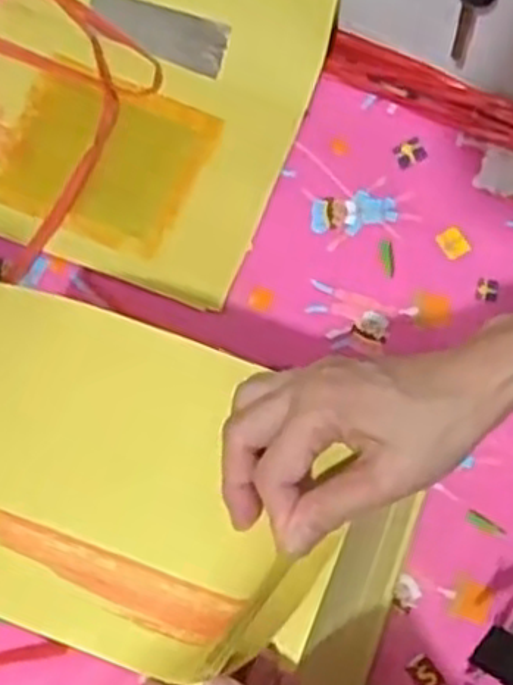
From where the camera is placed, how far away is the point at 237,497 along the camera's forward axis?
17.61 inches

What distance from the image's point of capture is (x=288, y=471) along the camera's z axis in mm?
426

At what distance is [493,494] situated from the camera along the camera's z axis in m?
0.600

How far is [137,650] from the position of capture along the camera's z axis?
0.450 meters

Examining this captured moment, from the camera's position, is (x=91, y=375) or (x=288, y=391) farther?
(x=91, y=375)

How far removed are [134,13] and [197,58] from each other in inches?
2.18

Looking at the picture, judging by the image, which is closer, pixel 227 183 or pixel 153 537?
pixel 153 537

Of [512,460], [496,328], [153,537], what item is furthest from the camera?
[512,460]

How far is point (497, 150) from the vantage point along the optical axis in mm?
674

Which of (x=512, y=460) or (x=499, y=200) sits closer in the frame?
(x=512, y=460)

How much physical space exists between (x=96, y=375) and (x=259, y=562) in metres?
0.127

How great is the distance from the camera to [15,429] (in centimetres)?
49.3

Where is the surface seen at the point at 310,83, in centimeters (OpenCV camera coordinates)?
(3.9, -18.2, 70.4)

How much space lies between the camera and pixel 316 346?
2.130 ft

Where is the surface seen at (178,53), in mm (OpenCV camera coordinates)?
(-55, -206, 723)

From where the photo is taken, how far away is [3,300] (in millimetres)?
524

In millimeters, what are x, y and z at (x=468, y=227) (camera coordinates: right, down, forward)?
(146, -79, 667)

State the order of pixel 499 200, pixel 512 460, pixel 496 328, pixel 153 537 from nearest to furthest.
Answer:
1. pixel 496 328
2. pixel 153 537
3. pixel 512 460
4. pixel 499 200

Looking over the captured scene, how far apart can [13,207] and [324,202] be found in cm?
21.4

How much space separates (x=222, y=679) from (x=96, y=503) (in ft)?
0.387

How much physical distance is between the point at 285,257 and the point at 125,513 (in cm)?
25.5

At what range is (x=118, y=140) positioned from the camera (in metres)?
0.706

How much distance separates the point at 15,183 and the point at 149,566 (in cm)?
33.9
